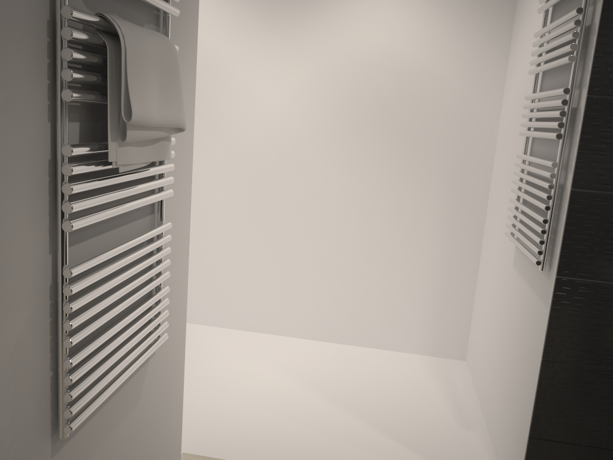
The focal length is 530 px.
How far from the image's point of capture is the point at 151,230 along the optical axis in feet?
4.37

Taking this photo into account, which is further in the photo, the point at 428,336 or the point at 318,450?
the point at 428,336

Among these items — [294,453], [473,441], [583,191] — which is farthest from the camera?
[473,441]

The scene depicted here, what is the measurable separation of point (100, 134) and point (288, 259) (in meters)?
2.00

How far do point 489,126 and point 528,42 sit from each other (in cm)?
52

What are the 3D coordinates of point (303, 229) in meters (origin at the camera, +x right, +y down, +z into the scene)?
(-0.02, 0.09, 3.00)

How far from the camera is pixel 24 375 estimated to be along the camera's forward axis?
0.95 m

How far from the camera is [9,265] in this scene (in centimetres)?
88

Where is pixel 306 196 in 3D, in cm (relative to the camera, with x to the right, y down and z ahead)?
(0, -9, 297)

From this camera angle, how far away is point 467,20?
269 centimetres

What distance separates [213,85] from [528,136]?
1.68 meters

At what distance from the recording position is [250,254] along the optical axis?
3.07m

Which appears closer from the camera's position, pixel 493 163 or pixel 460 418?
pixel 460 418

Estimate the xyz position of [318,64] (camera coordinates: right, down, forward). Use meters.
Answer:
(0.07, -0.79, 2.83)

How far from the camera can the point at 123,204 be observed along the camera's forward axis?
1.16 metres

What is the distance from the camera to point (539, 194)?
1.77 meters

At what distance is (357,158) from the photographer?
114 inches

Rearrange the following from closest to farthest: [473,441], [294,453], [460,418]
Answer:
[294,453] → [473,441] → [460,418]

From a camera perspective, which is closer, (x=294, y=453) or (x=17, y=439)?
(x=17, y=439)

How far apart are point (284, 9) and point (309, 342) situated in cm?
185

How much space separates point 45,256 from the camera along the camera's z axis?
3.19ft

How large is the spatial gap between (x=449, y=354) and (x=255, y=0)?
222 cm

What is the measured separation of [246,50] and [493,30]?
4.21 ft
